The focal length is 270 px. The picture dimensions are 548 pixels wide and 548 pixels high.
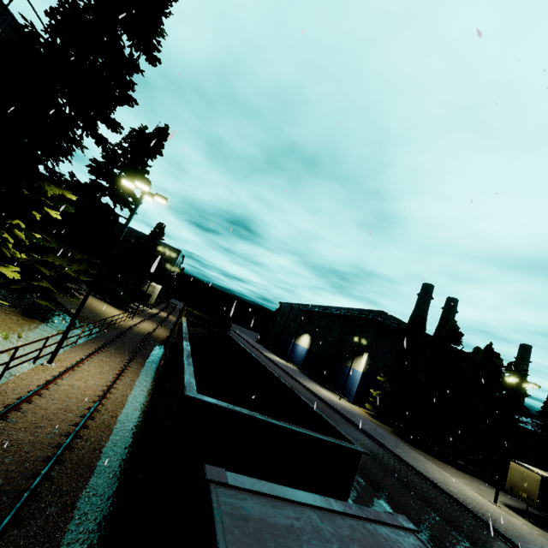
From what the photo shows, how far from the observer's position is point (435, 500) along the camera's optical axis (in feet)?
57.1

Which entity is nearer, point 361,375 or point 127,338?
point 127,338

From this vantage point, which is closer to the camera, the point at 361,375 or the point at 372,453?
the point at 372,453

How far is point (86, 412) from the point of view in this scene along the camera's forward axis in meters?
10.4

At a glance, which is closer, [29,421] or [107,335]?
[29,421]

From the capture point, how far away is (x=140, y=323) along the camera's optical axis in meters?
34.9

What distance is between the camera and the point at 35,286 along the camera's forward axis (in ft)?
57.3

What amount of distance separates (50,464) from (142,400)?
6.58 meters

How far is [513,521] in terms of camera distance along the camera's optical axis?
18906 mm

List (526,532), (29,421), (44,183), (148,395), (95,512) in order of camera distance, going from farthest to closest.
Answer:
(526,532)
(148,395)
(44,183)
(29,421)
(95,512)

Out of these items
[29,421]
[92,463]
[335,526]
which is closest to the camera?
[335,526]

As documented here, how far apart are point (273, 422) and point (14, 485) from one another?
7.05 m

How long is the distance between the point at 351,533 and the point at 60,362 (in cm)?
1630

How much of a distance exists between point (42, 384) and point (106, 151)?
645 inches

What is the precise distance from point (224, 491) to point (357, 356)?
4990cm

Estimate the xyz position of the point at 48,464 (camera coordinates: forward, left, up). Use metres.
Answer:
(7.01, 5.77, -4.88)

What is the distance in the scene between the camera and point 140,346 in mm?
22656

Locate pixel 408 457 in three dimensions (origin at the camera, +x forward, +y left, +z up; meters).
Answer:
(24.12, -11.80, -16.17)

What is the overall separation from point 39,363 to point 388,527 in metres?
16.2

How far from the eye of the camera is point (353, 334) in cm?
5222

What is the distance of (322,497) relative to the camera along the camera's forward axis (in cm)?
286

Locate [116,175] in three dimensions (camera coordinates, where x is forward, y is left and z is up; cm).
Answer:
(2042, 1171, 731)

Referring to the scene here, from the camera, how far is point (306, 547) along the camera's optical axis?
2102 mm
